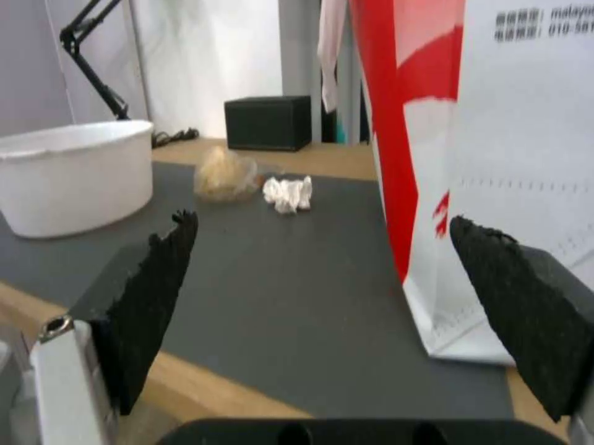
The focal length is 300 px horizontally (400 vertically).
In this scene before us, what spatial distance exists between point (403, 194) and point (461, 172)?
1.83 inches

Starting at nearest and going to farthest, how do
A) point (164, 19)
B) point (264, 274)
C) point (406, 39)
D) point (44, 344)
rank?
point (44, 344) → point (406, 39) → point (264, 274) → point (164, 19)

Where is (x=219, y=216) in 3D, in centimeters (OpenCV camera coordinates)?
(-10.9, -0.6, 41.9)

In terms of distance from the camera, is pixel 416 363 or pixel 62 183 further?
pixel 62 183

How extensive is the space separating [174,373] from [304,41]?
0.903 metres

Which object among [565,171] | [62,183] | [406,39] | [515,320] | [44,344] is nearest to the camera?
[44,344]

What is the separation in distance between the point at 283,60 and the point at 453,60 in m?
0.751

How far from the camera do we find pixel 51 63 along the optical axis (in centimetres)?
114.9

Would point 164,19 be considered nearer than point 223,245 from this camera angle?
No

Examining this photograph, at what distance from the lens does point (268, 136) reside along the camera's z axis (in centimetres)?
77.0

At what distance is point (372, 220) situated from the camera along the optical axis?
1.287ft

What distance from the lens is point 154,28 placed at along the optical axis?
1.001 m

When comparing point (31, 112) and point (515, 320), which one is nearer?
point (515, 320)

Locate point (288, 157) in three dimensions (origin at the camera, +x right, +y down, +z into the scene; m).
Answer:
(-0.025, -0.116, 0.719)

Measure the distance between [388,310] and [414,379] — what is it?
0.059 m

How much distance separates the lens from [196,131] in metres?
1.010

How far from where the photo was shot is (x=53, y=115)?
3.798 feet

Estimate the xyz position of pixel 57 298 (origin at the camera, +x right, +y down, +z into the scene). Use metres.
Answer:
(-0.228, 0.055, 0.283)

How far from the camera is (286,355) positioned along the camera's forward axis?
0.729 feet

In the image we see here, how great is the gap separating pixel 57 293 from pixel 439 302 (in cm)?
34.0

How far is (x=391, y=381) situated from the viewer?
20.1 cm

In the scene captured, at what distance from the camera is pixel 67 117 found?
3.965 ft

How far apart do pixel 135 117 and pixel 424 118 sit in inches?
44.95
